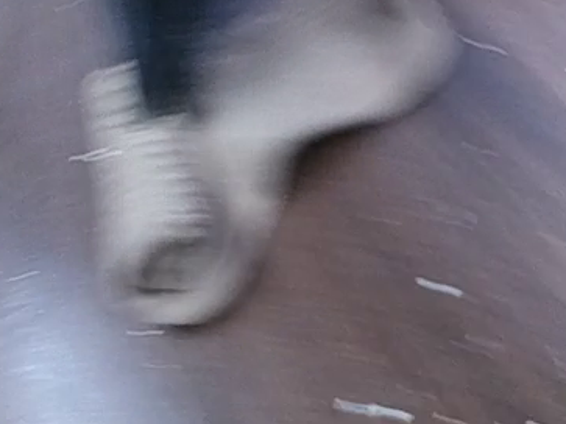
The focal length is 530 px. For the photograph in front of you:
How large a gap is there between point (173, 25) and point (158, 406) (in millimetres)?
107

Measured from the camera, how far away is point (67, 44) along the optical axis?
217mm

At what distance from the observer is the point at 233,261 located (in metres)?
0.159

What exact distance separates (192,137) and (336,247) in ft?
0.191

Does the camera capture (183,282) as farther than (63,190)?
No

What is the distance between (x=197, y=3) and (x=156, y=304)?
8.9 cm

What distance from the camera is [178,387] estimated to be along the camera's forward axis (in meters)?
0.142

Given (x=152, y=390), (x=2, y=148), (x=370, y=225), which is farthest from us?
(x=2, y=148)

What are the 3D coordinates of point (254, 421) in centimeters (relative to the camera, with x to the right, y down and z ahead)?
(-0.9, 5.7, 13.7)

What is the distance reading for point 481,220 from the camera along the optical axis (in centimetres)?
16.6

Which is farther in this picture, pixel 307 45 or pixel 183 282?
pixel 307 45

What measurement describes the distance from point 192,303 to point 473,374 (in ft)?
0.276

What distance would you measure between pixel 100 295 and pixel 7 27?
6.18 inches

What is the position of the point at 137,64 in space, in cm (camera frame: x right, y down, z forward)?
(-4.4, -4.3, 15.0)

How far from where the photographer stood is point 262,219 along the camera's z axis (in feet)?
0.555

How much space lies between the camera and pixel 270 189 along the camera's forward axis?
17.4 cm

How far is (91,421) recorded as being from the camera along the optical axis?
137 mm

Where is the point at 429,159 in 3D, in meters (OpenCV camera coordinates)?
(0.051, -0.018, 0.179)

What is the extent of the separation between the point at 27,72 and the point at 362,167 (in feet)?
0.494

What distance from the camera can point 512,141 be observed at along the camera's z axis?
0.183 meters

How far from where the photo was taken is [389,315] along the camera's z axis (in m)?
0.151

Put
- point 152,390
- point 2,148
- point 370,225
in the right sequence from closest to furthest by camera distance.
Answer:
point 152,390, point 370,225, point 2,148

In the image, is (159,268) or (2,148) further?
(2,148)
